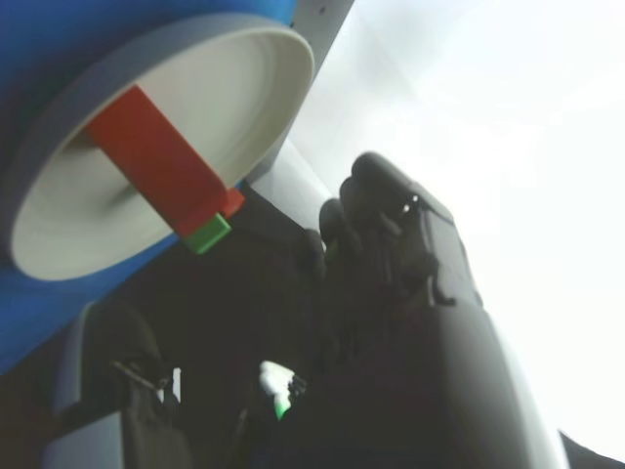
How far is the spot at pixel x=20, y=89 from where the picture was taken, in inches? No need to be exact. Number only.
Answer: 4
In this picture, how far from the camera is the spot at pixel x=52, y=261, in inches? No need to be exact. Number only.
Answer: 7
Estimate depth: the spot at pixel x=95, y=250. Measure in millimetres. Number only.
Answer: 210
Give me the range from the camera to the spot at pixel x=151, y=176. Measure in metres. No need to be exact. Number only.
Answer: 0.13
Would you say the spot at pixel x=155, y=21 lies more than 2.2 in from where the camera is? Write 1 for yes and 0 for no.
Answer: 1
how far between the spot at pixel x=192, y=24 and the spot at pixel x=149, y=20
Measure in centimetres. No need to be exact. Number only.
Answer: 2
